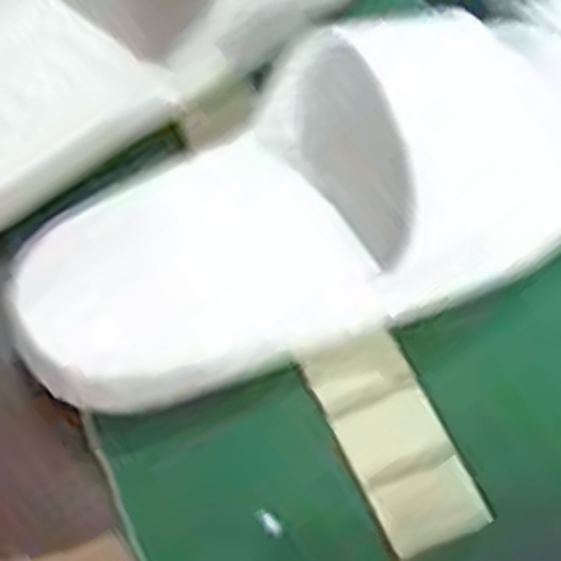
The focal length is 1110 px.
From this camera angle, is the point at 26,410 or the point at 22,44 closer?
the point at 26,410

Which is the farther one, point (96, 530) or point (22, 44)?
point (22, 44)

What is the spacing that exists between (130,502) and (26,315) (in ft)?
0.256

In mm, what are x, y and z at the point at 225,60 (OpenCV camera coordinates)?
(-24, -94, 477)

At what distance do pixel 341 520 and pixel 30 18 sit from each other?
0.822 ft

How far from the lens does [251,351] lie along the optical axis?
16.80 inches

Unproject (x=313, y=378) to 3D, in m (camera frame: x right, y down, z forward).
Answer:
(0.013, 0.038, 0.426)

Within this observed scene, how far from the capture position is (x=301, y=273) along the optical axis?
437 millimetres

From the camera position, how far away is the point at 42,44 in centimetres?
47.7

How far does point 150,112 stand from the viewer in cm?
46.8

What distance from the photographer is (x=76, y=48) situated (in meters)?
0.481

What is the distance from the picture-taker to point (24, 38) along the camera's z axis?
47.5 centimetres

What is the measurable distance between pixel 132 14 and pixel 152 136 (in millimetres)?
71

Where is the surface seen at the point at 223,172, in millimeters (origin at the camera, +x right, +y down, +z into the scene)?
(-23, -43, 441)

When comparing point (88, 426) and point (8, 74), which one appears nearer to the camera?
point (88, 426)

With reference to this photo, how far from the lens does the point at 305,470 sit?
412 millimetres

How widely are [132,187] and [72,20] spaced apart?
100 mm

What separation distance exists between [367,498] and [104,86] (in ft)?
0.668

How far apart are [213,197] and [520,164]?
0.424ft

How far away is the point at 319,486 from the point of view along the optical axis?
0.410 m

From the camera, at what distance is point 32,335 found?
1.316 feet
